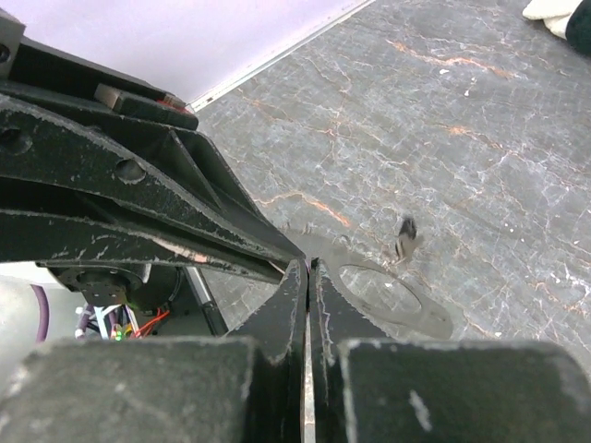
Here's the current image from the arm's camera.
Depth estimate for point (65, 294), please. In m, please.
Approx. 0.491m
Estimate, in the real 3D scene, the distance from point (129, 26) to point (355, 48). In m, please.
Approx. 0.305m
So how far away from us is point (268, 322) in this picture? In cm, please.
Approx. 8.6cm
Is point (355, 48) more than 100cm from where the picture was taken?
No
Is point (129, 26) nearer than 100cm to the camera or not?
Yes
